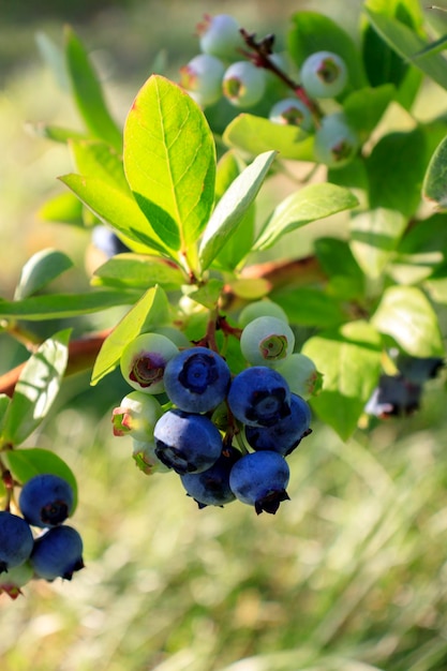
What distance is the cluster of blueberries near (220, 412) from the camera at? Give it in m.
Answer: From where the picture was taken, the cluster of blueberries near (220, 412) is about 0.258 m away.
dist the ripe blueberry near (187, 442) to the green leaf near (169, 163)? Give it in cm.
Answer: The 3D distance between the ripe blueberry near (187, 442) and the green leaf near (169, 163) comes to 6.5 cm.
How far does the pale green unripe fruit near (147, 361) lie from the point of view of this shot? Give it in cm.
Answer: The distance between the lens and the pale green unripe fruit near (147, 361) is 24.6 cm.
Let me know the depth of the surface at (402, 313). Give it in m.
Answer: The distance from the camera to the surface at (402, 313) is 0.313 m.
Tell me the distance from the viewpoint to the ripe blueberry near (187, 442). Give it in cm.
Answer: The range from the camera to the ripe blueberry near (187, 442) is 23.6 cm.
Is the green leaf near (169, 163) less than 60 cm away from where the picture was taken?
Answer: Yes
